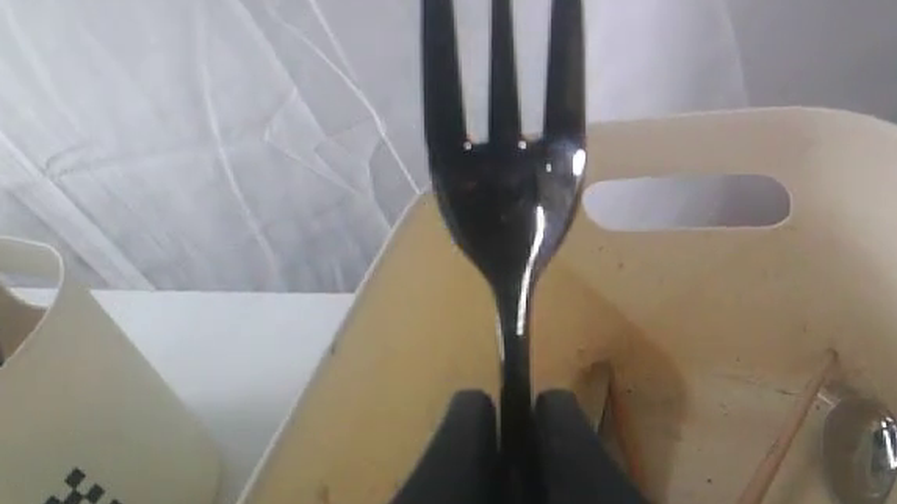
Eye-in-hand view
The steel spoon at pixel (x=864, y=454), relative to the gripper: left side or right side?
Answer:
Right.
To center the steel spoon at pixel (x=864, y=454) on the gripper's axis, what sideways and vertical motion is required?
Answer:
Right by 5.8 in, down by 4.4 in.
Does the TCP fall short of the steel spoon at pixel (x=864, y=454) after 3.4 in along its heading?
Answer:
Yep.
